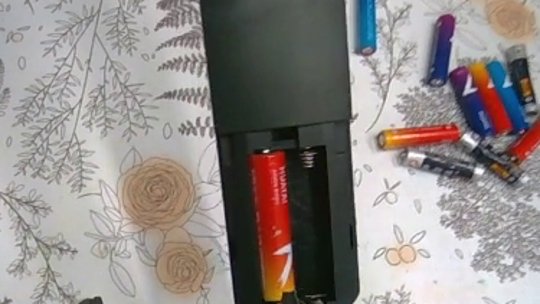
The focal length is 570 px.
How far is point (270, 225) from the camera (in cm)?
15.7
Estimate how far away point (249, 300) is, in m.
0.166
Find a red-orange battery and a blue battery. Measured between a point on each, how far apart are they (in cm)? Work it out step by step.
Red-orange battery: pixel (268, 166), depth ~ 15.3 cm
Blue battery: pixel (366, 30), depth ~ 32.0 cm
Gap in the image plane ~ 12.5 cm
Depth gap = 32.0 - 15.3 = 16.7 cm
Distance = sqrt(gap in the image plane**2 + depth gap**2) = sqrt(12.5**2 + 16.7**2) = 20.9 cm
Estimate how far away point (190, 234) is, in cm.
29.3
